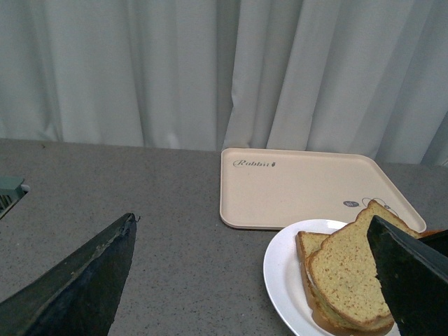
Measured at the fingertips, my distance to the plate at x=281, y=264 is 0.321 m.
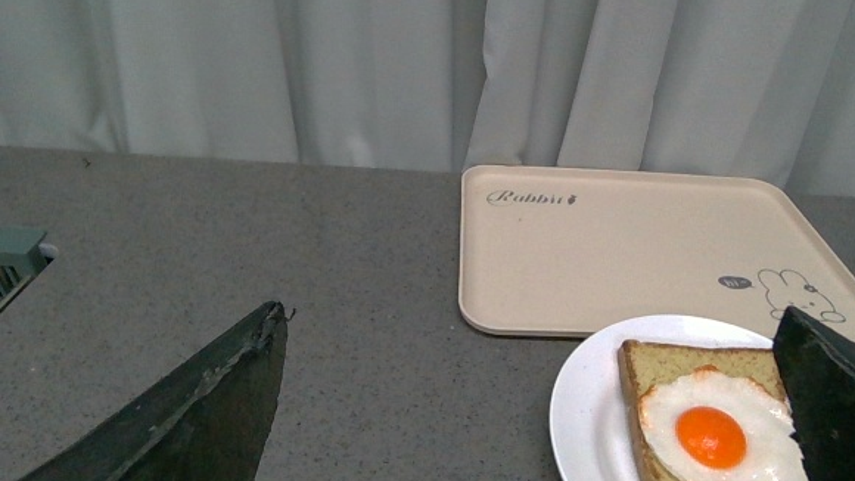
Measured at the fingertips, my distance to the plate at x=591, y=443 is 0.313 m.
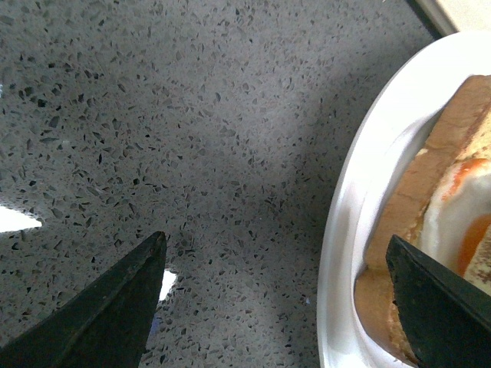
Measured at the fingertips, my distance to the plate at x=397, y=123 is 0.078 m.
